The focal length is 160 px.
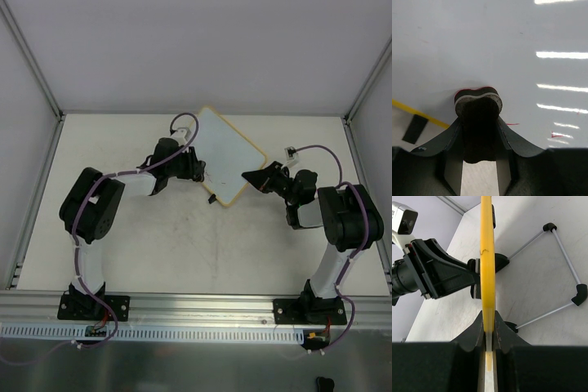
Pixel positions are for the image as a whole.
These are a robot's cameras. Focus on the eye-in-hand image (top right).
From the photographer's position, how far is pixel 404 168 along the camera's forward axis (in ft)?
0.122

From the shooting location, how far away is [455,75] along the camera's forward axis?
0.422ft

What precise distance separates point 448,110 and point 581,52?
0.124 meters

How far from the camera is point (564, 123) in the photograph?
17.3cm

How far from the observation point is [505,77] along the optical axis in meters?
0.137

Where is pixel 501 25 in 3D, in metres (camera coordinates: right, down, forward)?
(0.008, -0.053, 0.116)

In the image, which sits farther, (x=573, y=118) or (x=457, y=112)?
(x=573, y=118)

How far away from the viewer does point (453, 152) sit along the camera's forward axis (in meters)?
0.081

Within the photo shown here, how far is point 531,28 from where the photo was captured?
0.121 meters

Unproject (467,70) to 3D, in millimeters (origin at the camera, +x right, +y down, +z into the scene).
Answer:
(-18, -22, 128)

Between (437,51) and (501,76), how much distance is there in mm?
55

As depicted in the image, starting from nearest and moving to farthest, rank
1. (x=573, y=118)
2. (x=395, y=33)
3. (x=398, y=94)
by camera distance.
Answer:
(x=395, y=33)
(x=398, y=94)
(x=573, y=118)

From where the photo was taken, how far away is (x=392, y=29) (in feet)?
0.344

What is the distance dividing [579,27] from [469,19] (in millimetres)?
85

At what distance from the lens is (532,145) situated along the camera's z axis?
82 mm

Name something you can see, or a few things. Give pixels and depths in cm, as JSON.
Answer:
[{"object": "black eraser block", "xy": [478, 116], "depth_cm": 13.1}]

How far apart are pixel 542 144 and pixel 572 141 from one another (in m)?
0.037

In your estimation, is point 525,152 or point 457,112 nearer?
point 525,152
